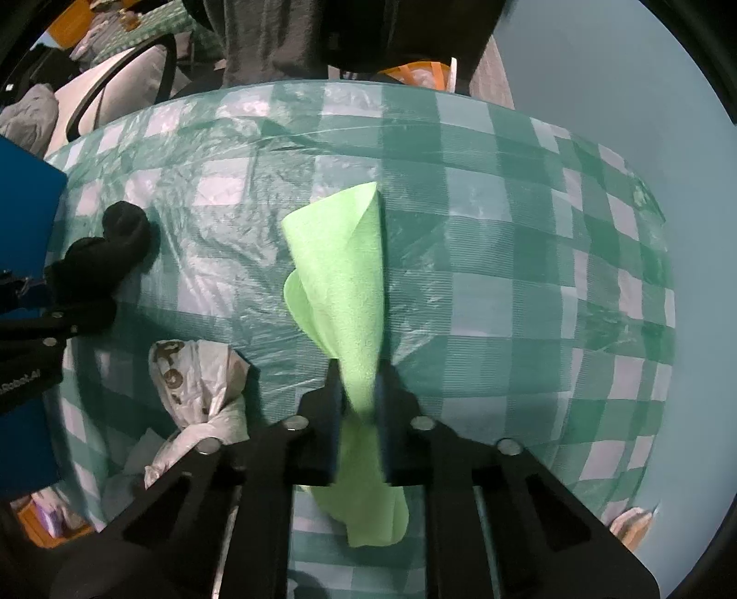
(1) Depth estimate for the light green cloth @ 340,276, please. Measure in metres. Reply in plain English.
Solution: It's 0.118 metres away.
(2) By what amount is the spot at 241,172 deeper than the crumpled white plastic bag @ 203,383? Measure in metres. Reply in plain English.
Solution: Around 0.037 metres deeper.
(3) Camera distance of the spot at 316,113? Measure in metres. Reply in plain English.
Solution: About 0.142 metres from the camera.
(4) What's the spatial distance between the crumpled white plastic bag @ 203,383 and the light green cloth @ 340,276? Measure in metres. Reply in plain English.
Solution: About 0.074 metres.
(5) Work out how far the spot at 499,106 is from the camera's viewpoint. Measure in metres. Reply in plain English.
Solution: About 0.143 metres.
(6) For this image, determine the depth of the spot at 291,397. Measure in metres. Reply in plain English.
Solution: Somewhere near 0.128 metres.
